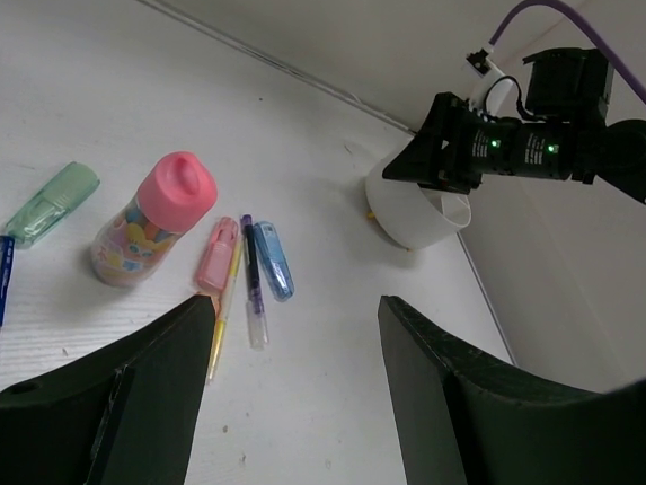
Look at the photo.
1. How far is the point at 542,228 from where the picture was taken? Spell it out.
Eighty centimetres.
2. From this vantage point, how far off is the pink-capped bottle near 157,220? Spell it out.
Twenty-seven centimetres.
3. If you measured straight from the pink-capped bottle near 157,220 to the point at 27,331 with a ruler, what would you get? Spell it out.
Eleven centimetres.
